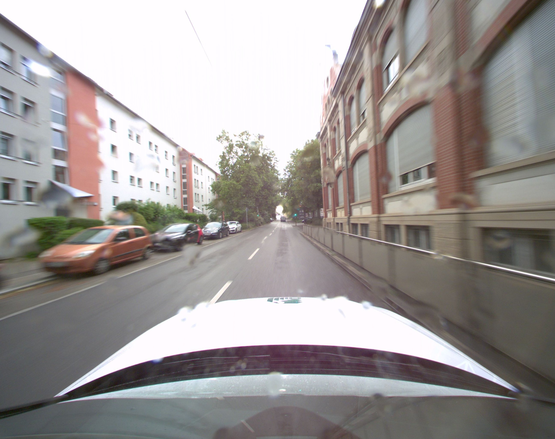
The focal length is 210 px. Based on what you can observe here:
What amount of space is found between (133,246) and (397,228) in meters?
10.4

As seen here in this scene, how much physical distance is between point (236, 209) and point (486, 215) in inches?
1128

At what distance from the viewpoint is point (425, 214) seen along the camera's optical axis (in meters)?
6.42

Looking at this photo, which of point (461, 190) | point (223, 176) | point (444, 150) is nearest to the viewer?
point (461, 190)

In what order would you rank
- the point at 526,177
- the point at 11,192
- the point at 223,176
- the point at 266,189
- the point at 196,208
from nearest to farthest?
the point at 526,177
the point at 11,192
the point at 223,176
the point at 196,208
the point at 266,189

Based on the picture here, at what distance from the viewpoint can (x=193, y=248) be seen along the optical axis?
11670mm

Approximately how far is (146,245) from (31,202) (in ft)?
39.7

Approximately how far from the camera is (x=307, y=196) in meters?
30.5

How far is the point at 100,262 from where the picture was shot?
653cm

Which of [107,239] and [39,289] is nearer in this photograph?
[39,289]

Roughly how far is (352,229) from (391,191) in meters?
4.94

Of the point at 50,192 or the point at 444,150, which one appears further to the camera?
the point at 50,192

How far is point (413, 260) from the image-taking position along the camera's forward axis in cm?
346

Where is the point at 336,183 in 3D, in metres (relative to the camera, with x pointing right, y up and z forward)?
(4.65, 2.88, 17.55)

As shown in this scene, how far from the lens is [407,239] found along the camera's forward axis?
7554 millimetres

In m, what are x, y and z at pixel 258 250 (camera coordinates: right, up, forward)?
(-1.12, -1.56, 10.37)

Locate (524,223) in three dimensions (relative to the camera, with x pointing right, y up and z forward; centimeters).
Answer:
(442, -9, 377)

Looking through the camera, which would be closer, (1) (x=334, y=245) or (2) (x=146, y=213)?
(1) (x=334, y=245)

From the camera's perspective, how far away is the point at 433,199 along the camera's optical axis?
625cm

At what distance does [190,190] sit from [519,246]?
37.7m

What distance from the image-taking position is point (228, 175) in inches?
1318

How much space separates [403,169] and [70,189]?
21.8 meters

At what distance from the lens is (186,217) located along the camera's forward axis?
30301 millimetres
